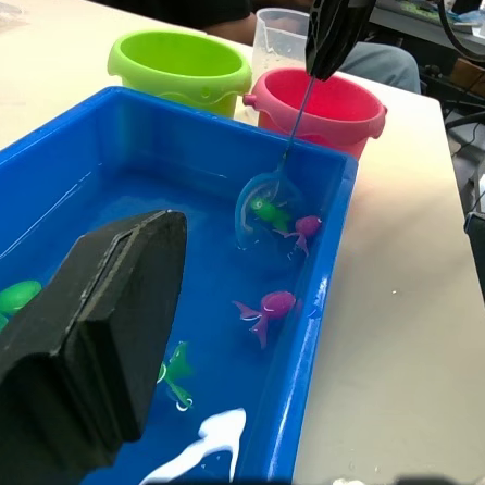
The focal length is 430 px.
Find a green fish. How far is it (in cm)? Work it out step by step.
Position in the image: (266, 212)
Edge pixels: (250, 201), (286, 224)
Apparent size = √((286 − 250)² + (224 − 201)²) = 43 px
Physical size ≈ 3.1 cm
Depth = focal length × physical size / apparent size = 430 × 3.1 / 43 = 31.0 cm
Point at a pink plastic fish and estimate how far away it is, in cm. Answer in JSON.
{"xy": [276, 302], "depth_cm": 24.9}
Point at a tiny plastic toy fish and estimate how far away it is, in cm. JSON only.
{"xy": [177, 368], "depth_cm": 20.9}
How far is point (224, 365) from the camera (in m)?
0.219
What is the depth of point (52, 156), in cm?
25.9
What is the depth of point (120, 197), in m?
0.325
